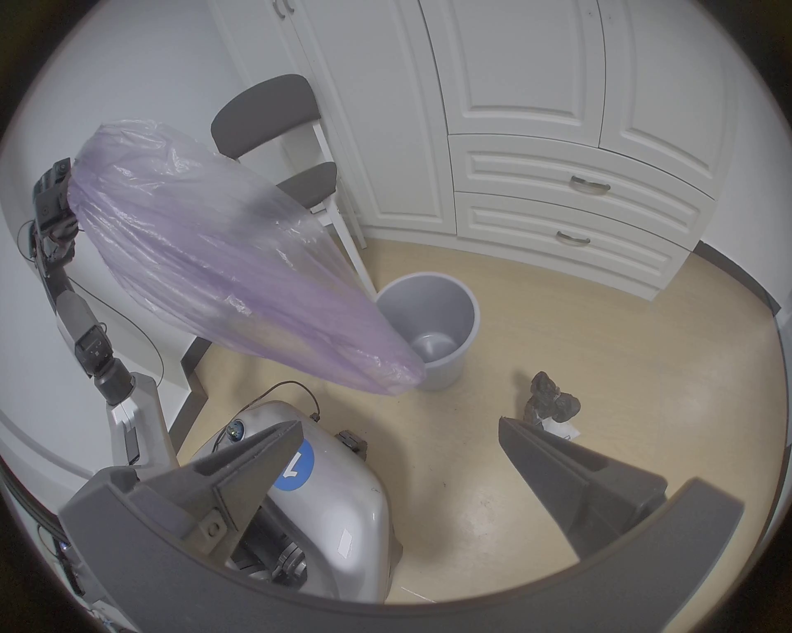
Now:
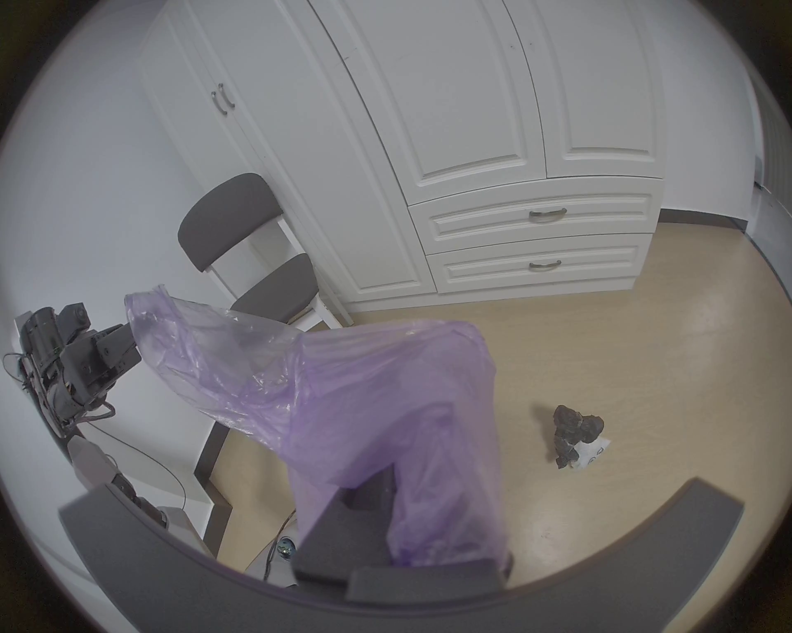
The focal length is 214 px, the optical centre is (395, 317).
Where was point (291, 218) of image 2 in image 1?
[328, 125]
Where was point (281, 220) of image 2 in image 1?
[317, 125]
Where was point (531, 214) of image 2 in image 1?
[573, 179]
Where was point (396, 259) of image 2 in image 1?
[423, 188]
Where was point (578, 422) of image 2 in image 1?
[555, 396]
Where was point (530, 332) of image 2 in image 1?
[536, 301]
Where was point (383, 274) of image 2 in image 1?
[407, 201]
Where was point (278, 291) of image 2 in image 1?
[296, 188]
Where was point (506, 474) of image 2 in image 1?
[467, 427]
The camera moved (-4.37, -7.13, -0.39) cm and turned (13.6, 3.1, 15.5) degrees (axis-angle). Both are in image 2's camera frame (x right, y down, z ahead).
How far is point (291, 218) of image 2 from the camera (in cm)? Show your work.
In image 1: (328, 125)
Lens distortion: too large to triangulate
Estimated depth ≈ 71.0 cm
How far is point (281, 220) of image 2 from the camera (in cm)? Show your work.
In image 1: (317, 125)
Lens distortion: too large to triangulate
Estimated depth ≈ 67.2 cm
